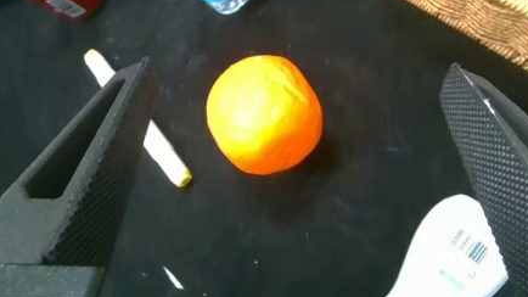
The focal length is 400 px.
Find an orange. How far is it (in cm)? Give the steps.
Position in the image: (264, 113)
Endpoints: (234, 64), (294, 167)
Span in pixels = sqrt((294 - 234)^2 + (167 - 64)^2) = 119 px
Real span: about 7.4 cm
Depth = focal length * real span / span in pixels = 400 * 7.4 / 119 = 24.9 cm
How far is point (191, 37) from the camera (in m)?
0.338
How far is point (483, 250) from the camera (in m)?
0.200
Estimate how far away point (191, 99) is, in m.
0.322
